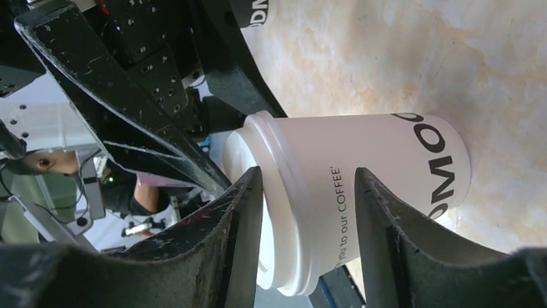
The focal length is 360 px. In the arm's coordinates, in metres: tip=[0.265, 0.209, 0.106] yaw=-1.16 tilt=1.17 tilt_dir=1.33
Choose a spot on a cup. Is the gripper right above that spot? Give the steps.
Cup: pixel (385, 164)
Going straight down, the gripper lands at: (312, 174)
Gap right in the picture ≈ 0.000 m
Gap up in the picture ≈ -0.002 m
Picture right, in the arm's axes = (cos(yaw), sin(yaw)) = (cos(-1.16), sin(-1.16)) = (0.399, -0.917)
Picture up, in the arm's axes = (-sin(yaw), cos(yaw)) = (0.917, 0.399)
Move = gap right * picture right + gap up * picture up = 0.000 * (0.399, -0.917) + (-0.002) * (0.917, 0.399) = (-0.002, -0.001) m
New position = tip + move = (0.265, 0.209) + (-0.002, -0.001) = (0.263, 0.208) m
Distance to move = sqrt((-0.002)^2 + (-0.001)^2) = 0.002 m
Lined up (within 0.02 m)? 0.002 < 0.02, so yes
